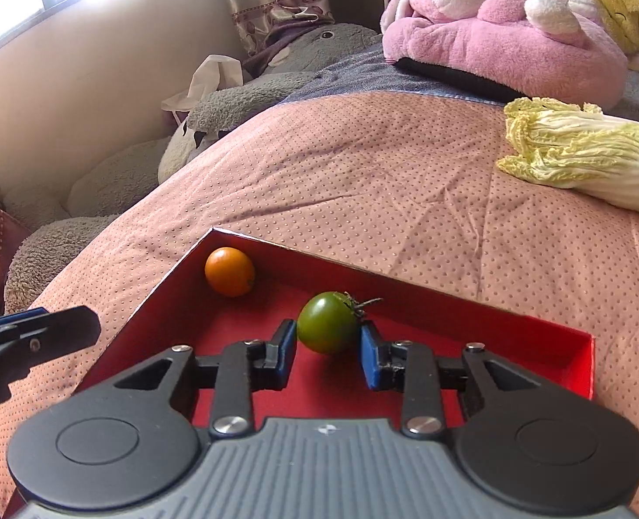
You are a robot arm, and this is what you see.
Prompt: At what distance from the camera does pixel (456, 92) appear? In centimeters, please. Roughly is fine. Just the number.
Response: 34

Prompt: Which is farther out, pixel (495, 356) or pixel (326, 84)?
Response: pixel (326, 84)

Prompt: Could you estimate how much farther pixel (221, 118) is from the camera than pixel (447, 245)? In centimeters, please. Roughly is fine. Just the number.
Response: 45

Prompt: How far back from the lens is pixel (373, 41)? In centimeters, please. Roughly is fine. Just the number.
Response: 93

Prompt: Between pixel (373, 41) and pixel (495, 356), what's the distance? In centimeters, please. Roughly is fine. Just the number.
Response: 115

Prompt: Pixel (271, 236): more than 20 centimeters from the lens or not? Return a boolean.
Response: True

